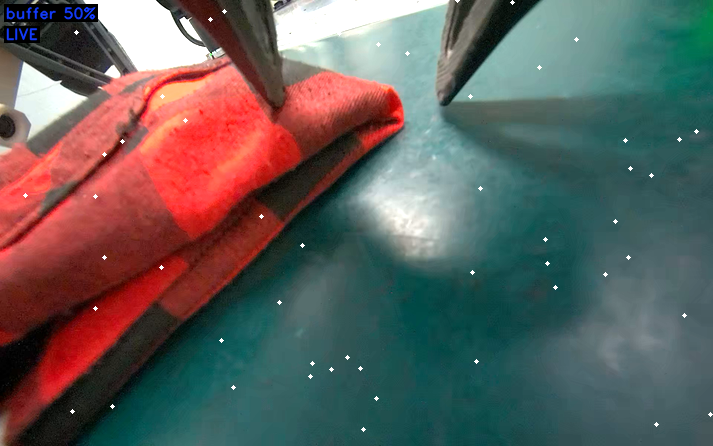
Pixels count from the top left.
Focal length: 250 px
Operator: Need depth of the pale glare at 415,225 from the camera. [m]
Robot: 0.066 m
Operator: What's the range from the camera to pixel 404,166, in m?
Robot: 0.083 m
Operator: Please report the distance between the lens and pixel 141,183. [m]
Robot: 0.070 m
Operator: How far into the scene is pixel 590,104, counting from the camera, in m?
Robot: 0.070 m
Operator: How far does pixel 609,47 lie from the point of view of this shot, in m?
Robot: 0.083 m
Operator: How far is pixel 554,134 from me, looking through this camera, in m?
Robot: 0.068 m
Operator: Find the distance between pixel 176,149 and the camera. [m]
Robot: 0.075 m
